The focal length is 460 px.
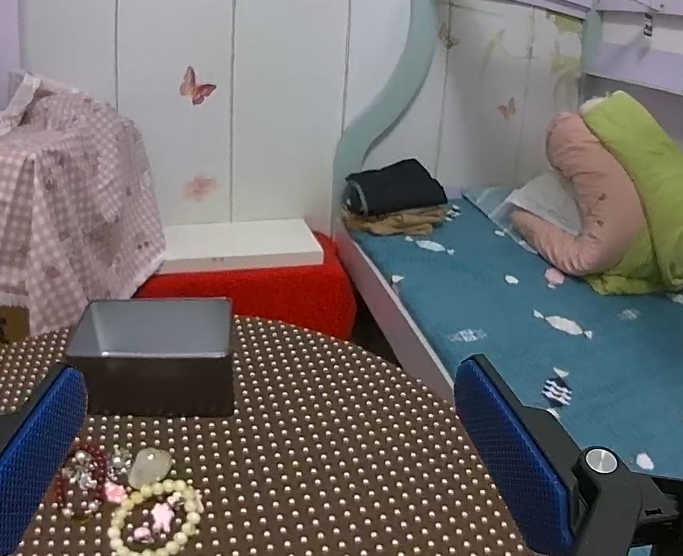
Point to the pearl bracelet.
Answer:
(155, 521)

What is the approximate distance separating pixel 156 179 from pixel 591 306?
4.849ft

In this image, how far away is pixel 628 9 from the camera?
143.8 centimetres

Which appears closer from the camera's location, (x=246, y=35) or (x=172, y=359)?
(x=172, y=359)

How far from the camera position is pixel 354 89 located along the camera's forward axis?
5.163 ft

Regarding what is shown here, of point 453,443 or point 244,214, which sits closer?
point 453,443

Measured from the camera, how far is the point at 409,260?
1.374m

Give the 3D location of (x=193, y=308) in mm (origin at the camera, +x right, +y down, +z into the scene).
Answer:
(-140, 30, 425)

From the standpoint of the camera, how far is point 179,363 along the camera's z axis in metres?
0.353

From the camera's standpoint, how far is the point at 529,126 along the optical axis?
1.825 meters

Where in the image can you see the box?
(158, 364)

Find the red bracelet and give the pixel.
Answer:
[80,480]

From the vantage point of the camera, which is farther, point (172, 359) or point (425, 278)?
point (425, 278)

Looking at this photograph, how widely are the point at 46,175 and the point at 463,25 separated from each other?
1.541 m

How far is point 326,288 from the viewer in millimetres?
1497

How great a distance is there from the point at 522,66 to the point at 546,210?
68.2 cm

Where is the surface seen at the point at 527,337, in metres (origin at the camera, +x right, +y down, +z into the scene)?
(0.450, 0.147, 1.048)

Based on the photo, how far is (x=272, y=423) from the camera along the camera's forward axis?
0.388m

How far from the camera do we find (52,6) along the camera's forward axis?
3.682ft

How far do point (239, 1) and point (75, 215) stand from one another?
94.3 cm
